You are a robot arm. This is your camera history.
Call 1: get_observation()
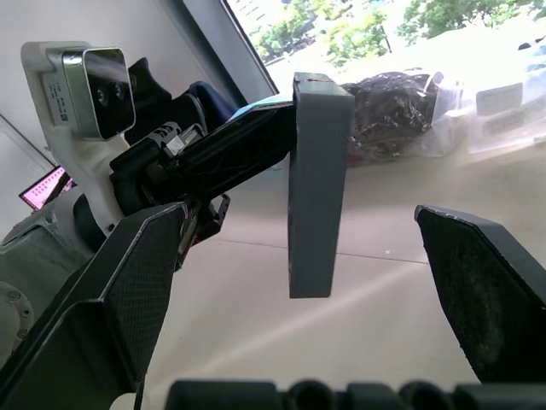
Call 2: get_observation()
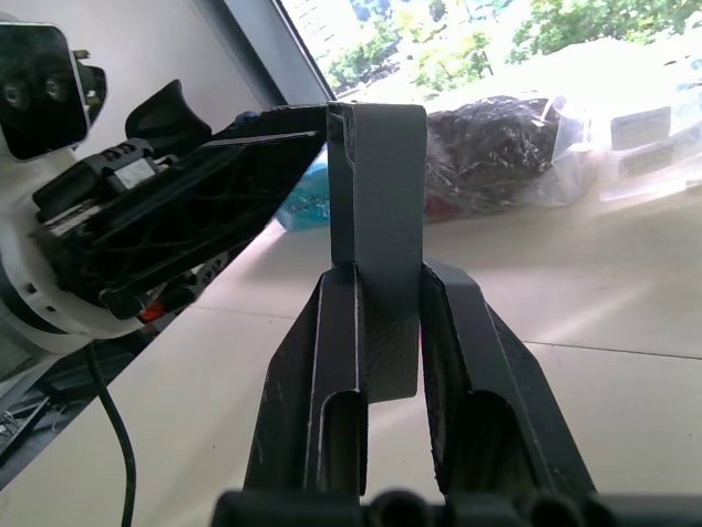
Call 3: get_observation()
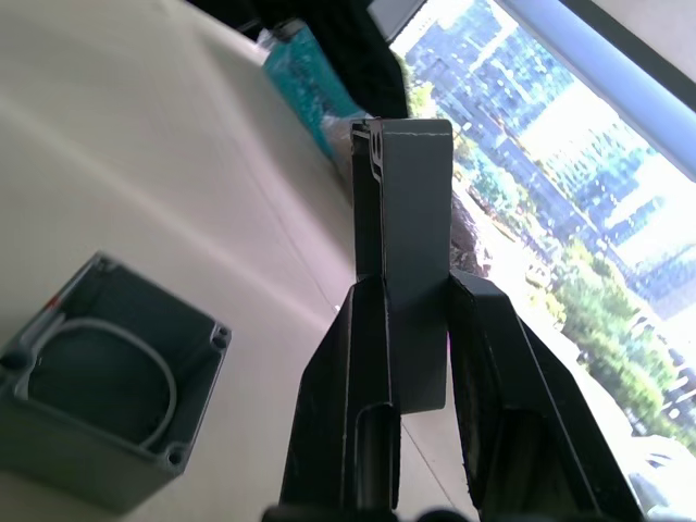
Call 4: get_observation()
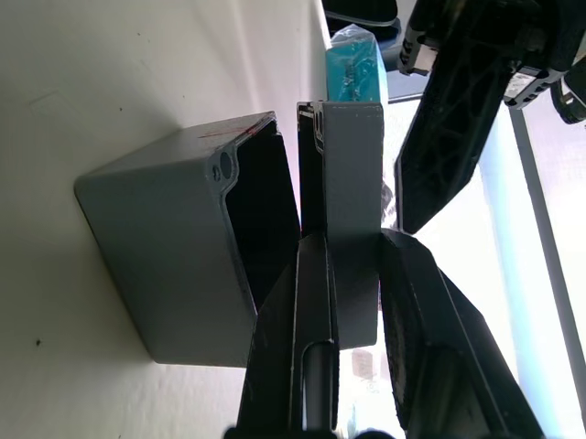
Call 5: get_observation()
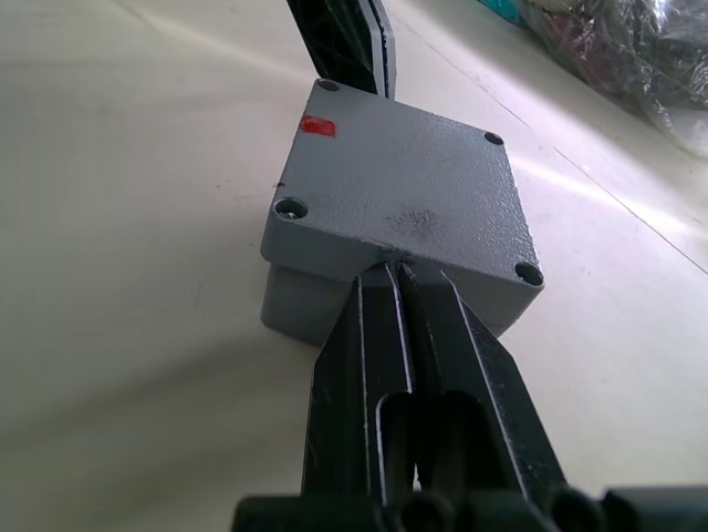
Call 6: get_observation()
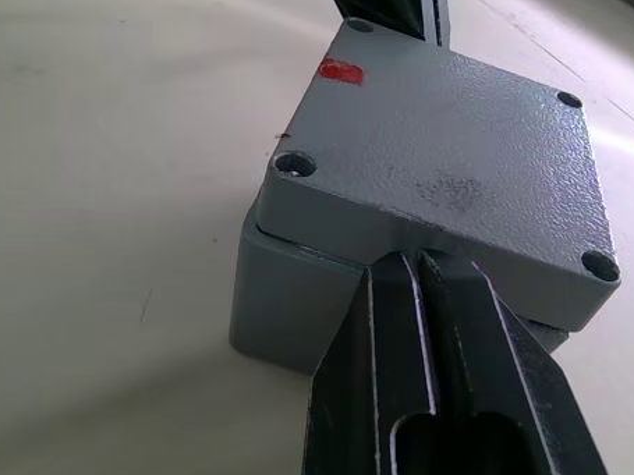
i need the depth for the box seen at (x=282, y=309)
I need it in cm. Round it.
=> 12
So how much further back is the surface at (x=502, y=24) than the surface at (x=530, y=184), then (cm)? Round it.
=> 22
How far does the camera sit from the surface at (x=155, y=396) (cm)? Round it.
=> 12
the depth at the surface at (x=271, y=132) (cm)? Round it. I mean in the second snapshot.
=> 12
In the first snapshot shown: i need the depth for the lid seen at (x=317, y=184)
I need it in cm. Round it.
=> 13
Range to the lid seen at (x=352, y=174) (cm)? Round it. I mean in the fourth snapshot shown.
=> 9
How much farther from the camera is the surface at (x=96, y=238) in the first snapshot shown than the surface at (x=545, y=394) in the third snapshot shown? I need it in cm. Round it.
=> 12
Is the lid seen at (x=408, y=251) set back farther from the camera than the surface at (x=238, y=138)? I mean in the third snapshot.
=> No.
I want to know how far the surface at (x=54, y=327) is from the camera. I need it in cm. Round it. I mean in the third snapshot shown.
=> 13
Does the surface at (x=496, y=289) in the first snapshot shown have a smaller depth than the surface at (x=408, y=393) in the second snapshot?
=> Yes.
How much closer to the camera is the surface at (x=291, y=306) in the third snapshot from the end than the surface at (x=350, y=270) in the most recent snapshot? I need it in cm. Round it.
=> 4
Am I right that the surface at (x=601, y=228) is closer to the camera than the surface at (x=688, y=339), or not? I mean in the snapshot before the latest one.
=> No.
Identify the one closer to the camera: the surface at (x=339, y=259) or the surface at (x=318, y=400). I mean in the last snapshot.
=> surface at (x=318, y=400)
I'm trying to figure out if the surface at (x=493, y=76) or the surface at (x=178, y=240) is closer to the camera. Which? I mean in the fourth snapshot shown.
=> surface at (x=178, y=240)
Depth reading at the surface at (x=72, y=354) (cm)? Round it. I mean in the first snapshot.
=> 6
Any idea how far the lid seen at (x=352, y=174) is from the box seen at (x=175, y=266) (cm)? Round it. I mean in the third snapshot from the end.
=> 5
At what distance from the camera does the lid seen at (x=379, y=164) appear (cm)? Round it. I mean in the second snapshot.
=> 9
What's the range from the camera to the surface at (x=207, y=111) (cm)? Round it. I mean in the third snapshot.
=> 37
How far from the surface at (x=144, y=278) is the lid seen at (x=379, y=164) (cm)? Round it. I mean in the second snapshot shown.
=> 9
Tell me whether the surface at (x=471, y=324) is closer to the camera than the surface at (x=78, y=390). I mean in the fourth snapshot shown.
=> Yes.
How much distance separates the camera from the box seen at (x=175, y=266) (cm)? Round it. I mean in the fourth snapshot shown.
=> 9
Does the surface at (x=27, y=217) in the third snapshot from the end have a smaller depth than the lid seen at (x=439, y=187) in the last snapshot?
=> Yes.
